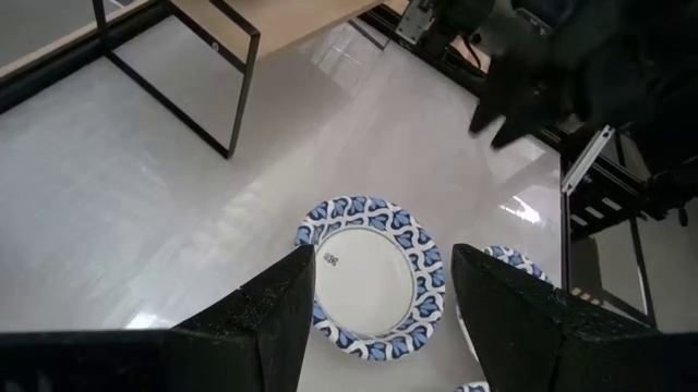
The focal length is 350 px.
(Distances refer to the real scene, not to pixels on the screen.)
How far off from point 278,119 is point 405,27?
15.36 inches

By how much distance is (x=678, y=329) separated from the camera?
192.7cm

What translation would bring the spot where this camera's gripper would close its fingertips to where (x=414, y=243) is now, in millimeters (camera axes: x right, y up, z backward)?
(69, -36, -335)

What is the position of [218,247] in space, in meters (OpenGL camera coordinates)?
(-0.142, -0.051, -0.376)

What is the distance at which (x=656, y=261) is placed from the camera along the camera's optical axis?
219.4cm

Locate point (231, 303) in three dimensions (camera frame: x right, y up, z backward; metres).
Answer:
(-0.023, -0.020, -0.069)

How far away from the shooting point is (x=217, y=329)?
0.059 meters

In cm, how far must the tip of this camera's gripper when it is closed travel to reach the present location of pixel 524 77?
28.3

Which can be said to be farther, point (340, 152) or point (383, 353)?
point (340, 152)

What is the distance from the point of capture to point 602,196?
0.803 metres

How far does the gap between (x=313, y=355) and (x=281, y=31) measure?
1.090 ft

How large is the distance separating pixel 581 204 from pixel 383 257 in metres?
0.637

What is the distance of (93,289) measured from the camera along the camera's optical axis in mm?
313

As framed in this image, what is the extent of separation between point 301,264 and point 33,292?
0.334 meters

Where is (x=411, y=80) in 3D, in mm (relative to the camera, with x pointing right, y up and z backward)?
(114, 231, -678)

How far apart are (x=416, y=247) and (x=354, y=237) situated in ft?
0.255

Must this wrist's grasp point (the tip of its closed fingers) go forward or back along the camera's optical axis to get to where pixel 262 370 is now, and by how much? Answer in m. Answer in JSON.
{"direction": "back", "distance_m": 0.047}

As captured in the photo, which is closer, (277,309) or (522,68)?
(277,309)

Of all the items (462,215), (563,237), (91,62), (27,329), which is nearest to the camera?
(27,329)

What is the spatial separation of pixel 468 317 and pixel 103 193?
0.387 meters

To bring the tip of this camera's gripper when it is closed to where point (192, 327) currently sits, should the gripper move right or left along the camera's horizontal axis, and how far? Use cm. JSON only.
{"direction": "left", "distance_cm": 3.7}

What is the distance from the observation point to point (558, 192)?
0.695 metres

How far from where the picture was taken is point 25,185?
33.1cm

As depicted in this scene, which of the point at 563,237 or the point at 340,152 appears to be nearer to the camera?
the point at 340,152

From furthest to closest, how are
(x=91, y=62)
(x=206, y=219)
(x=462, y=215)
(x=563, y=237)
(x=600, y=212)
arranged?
(x=600, y=212), (x=563, y=237), (x=462, y=215), (x=91, y=62), (x=206, y=219)

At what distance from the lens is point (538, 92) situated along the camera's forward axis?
0.339 metres

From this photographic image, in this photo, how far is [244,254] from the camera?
0.384 metres
